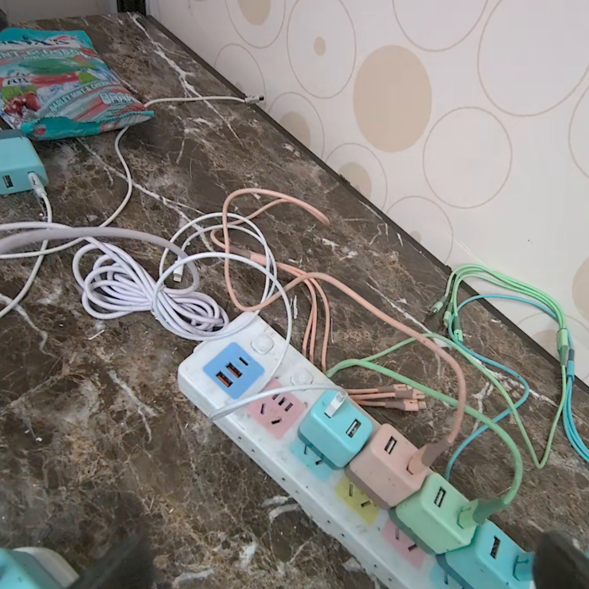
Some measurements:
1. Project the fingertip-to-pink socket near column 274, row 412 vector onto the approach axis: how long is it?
Around 6.7 in
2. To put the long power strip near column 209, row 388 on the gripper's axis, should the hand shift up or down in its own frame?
Down
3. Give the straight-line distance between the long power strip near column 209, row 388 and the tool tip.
Around 8.1 in
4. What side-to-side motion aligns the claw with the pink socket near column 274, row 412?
Left 1.9 in
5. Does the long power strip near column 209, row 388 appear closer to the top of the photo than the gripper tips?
Yes
